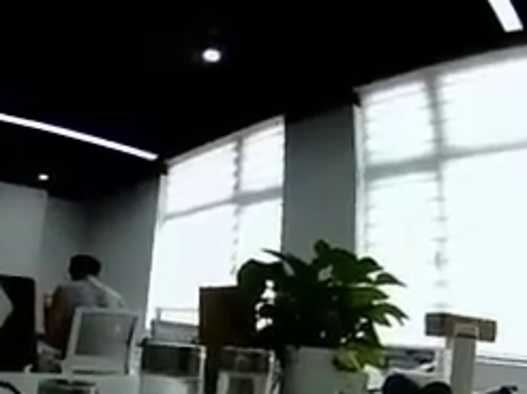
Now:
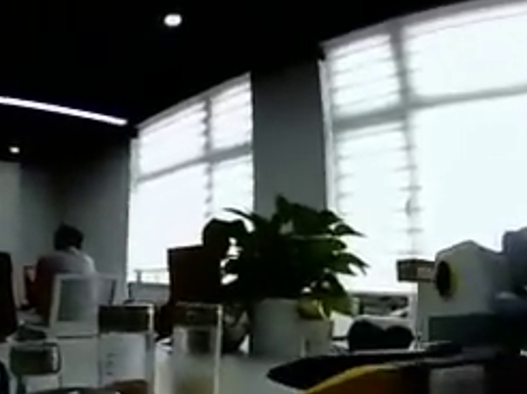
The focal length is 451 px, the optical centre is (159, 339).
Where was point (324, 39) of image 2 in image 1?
[359, 85]
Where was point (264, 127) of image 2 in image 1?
[296, 171]
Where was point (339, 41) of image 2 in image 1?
[374, 87]
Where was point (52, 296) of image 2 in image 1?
[71, 328]
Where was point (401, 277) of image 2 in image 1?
[429, 330]
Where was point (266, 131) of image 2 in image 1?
[298, 175]
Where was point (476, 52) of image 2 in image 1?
[510, 102]
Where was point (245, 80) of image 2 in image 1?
[278, 122]
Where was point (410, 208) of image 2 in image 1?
[439, 260]
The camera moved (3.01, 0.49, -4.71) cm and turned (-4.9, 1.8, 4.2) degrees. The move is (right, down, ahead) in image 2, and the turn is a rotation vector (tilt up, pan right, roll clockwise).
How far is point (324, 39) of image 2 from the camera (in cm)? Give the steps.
Same point in image 1: (359, 85)
Lens distortion: too large to triangulate
Depth by eye ≈ 236.2 cm
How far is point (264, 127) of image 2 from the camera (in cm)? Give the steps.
Same point in image 1: (296, 171)
Lens distortion: too large to triangulate
Depth by eye ≈ 294.1 cm
